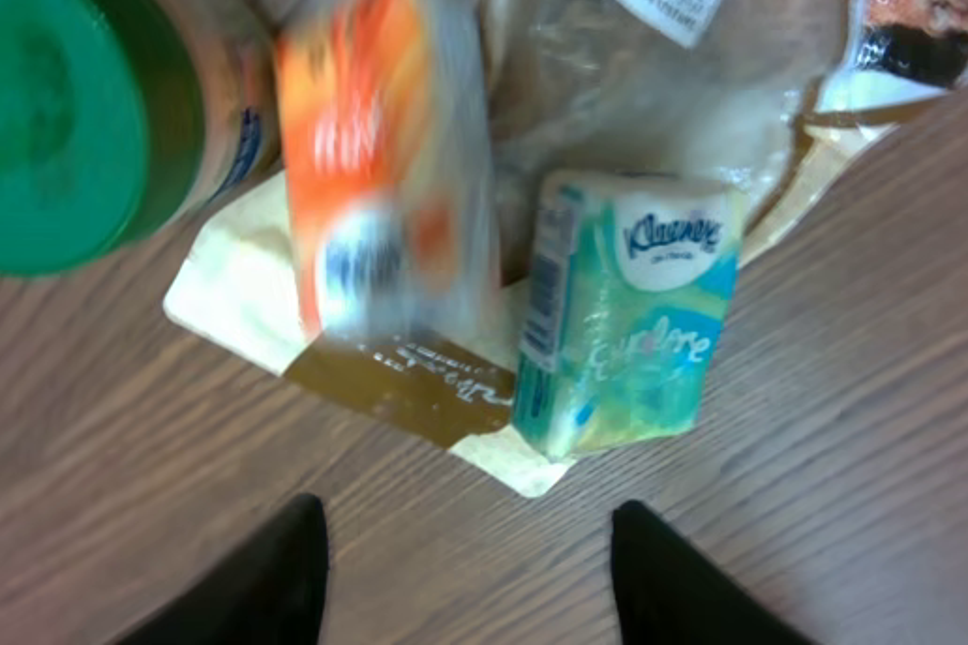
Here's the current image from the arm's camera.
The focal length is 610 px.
Input: To get the green-lidded jar sliding toward the teal packet at pixel (636, 233), which side of it do I hit, left or right, camera view?
Options: right | left
Output: left
Input: A person faces the camera. To push the green-lidded jar toward the teal packet at pixel (636, 233), which way should they slide it, their left or right?
Options: left | right
Output: left
Input: Trimming the image from the top edge downward, which of the green-lidded jar or the teal packet at pixel (636, 233) stays visible longer?
Options: the teal packet | the green-lidded jar
Output: the teal packet
